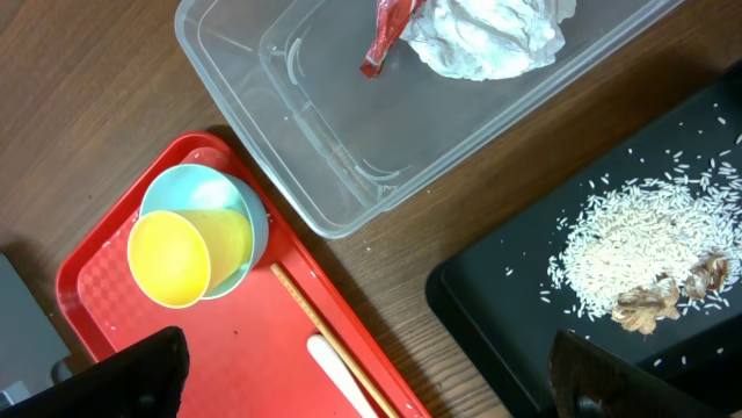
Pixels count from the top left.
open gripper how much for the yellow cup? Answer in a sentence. In reality, the yellow cup is 9.0 centimeters wide.
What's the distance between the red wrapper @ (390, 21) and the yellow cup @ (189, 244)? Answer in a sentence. A string stretched from the red wrapper @ (390, 21) to the yellow cup @ (189, 244) would measure 23.1 centimeters.
